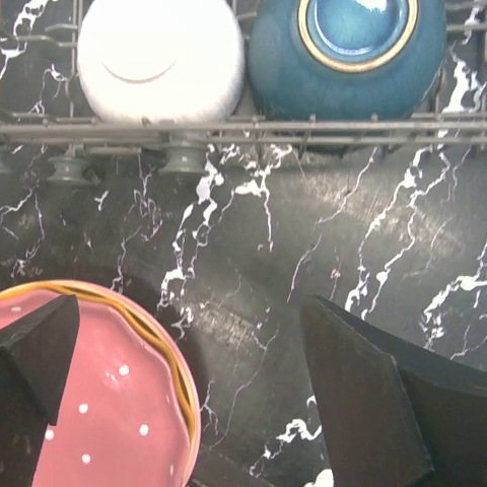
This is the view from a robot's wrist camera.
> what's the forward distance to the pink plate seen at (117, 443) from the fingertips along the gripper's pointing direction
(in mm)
8 millimeters
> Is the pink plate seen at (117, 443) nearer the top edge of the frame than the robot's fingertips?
no
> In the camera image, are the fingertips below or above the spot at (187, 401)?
above
